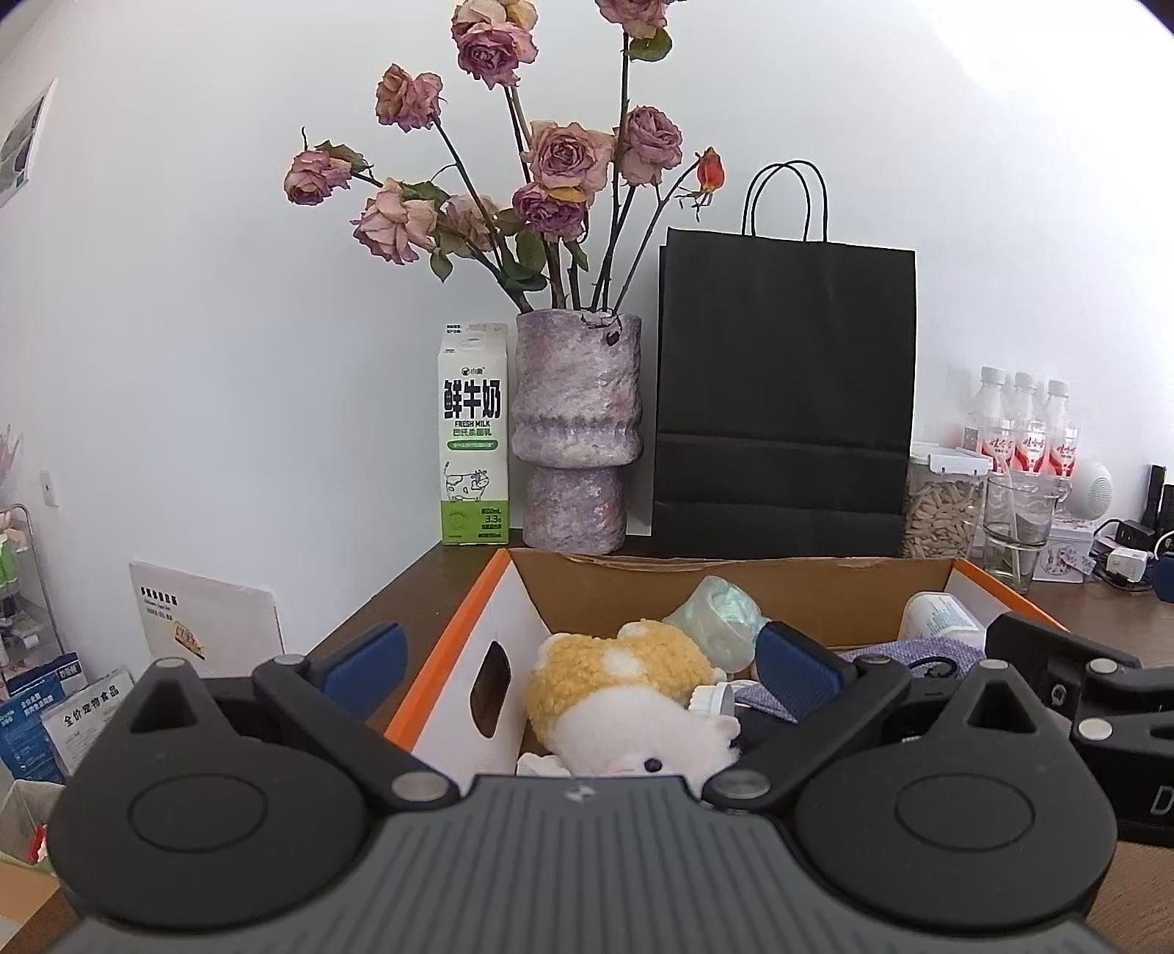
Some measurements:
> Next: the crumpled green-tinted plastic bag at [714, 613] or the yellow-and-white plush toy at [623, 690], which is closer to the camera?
The yellow-and-white plush toy.
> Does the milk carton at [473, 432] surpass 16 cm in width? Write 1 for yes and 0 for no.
0
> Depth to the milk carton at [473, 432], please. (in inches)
21.7 in.
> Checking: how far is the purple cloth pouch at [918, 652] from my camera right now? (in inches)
9.1 in.
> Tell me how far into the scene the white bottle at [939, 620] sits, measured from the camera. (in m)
0.253 m.
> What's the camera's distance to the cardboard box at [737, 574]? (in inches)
13.5 in.
